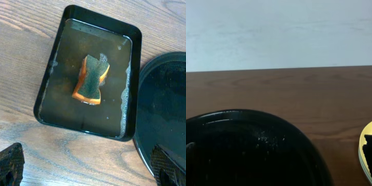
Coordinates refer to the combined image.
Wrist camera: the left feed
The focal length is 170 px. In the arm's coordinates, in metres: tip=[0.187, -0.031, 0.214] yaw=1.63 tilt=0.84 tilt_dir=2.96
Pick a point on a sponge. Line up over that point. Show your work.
Sponge: at (91, 80)
Going straight down, the gripper lands at: (54, 153)
Gap right in the image ≈ 0.059 m
Gap up in the image ≈ 0.137 m
Image right, in the arm's axes = (cos(yaw), sin(yaw)) = (cos(1.63), sin(1.63)) = (-0.059, 0.998)
Image up, in the arm's axes = (-sin(yaw), cos(yaw)) = (-0.998, -0.059)
Move = gap right × image right + gap up × image up = 0.059 × (-0.059, 0.998) + 0.137 × (-0.998, -0.059) = (-0.140, 0.051) m
Target = tip + move = (0.187, -0.031) + (-0.140, 0.051) = (0.047, 0.020) m
Length of the move = √((-0.140)² + 0.051²) = 0.149 m
Already lined up (within 0.02 m)? 0.149 ≥ 0.02, so no
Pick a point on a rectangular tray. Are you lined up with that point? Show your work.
Rectangular tray: at (44, 85)
Going straight down, the gripper lands at: (54, 153)
Gap right in the image ≈ -0.030 m
Gap up in the image ≈ 0.122 m
Image right, in the arm's axes = (cos(yaw), sin(yaw)) = (cos(1.63), sin(1.63)) = (-0.059, 0.998)
Image up, in the arm's axes = (-sin(yaw), cos(yaw)) = (-0.998, -0.059)
Move = gap right × image right + gap up × image up = -0.030 × (-0.059, 0.998) + 0.122 × (-0.998, -0.059) = (-0.120, -0.037) m
Target = tip + move = (0.187, -0.031) + (-0.120, -0.037) = (0.067, -0.068) m
Length of the move = √((-0.120)² + (-0.037)²) = 0.126 m
Lined up (within 0.02 m)? 0.126 ≥ 0.02, so no
